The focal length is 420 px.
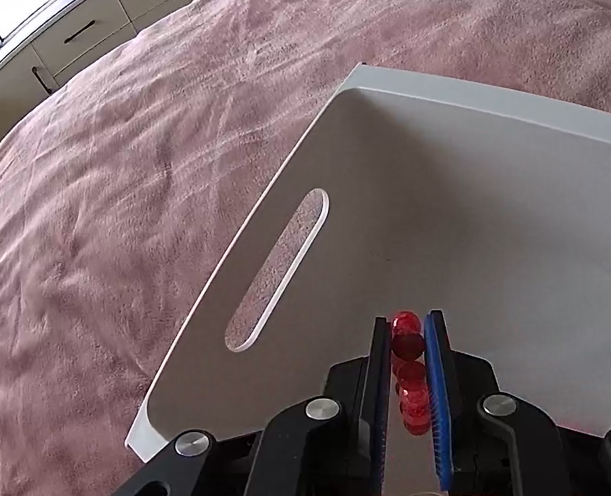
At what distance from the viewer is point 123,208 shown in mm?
335

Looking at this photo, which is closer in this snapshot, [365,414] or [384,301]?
[365,414]

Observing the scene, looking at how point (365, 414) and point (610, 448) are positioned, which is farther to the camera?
point (365, 414)

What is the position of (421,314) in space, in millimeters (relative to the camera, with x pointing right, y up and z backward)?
(60, -36, -212)

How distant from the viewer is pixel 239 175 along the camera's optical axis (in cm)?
30.4

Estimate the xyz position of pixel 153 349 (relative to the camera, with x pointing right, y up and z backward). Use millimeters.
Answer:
(-102, -66, -256)

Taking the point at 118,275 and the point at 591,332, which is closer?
the point at 591,332

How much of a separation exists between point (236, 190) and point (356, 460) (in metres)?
0.25

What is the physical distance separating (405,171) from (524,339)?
0.10m

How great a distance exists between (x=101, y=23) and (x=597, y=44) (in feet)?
4.89

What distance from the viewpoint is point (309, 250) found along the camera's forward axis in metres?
0.19

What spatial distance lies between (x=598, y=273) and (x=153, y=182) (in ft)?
1.10

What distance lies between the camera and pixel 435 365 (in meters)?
0.09

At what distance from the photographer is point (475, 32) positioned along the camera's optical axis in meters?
0.24

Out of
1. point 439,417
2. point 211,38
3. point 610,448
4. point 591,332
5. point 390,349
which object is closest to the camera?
point 610,448

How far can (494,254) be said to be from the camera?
0.21 metres

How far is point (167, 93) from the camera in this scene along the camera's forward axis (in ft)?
1.34

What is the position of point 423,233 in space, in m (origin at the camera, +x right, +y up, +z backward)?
(0.067, 0.008, -0.232)

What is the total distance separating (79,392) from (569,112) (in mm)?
331

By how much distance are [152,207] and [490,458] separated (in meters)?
0.32

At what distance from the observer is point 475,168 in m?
0.17

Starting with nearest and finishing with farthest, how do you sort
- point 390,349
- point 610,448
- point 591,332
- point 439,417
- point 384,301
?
point 610,448
point 439,417
point 390,349
point 591,332
point 384,301

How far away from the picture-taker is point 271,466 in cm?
6.8
